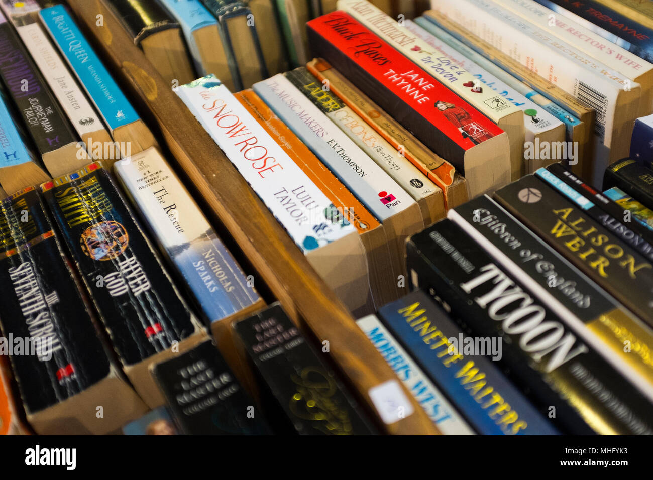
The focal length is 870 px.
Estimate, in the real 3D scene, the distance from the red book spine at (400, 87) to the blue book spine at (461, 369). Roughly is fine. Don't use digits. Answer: nine inches
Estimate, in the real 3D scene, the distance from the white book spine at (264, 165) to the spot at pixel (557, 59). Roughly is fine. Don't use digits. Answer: nine inches
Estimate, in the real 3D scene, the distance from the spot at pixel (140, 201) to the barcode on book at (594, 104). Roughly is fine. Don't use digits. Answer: thirteen inches
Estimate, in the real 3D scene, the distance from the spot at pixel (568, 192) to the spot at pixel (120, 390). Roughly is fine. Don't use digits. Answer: twelve inches
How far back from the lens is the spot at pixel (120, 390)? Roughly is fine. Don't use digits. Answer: twenty inches
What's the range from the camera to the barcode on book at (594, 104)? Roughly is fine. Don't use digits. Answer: twenty-five inches
